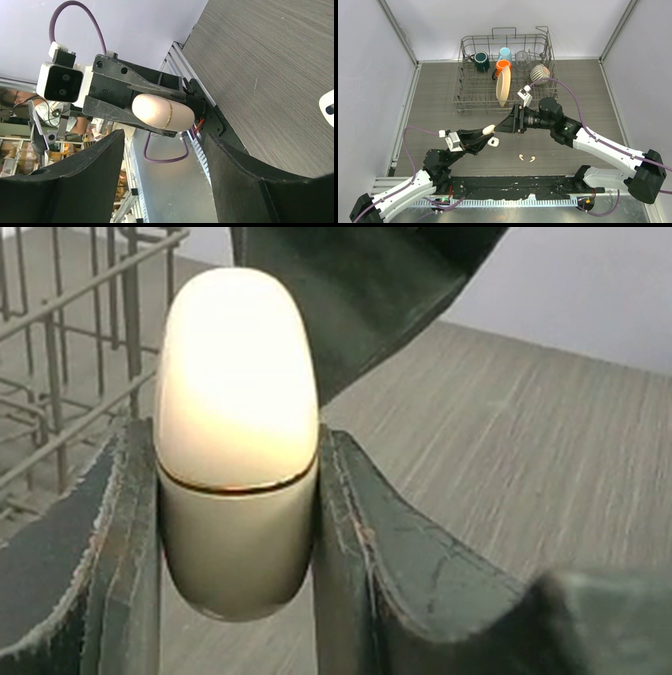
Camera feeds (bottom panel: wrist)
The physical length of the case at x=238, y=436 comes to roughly 2.0 inches.
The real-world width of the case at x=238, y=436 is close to 0.9 inches.
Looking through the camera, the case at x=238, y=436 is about 4.5 inches away.
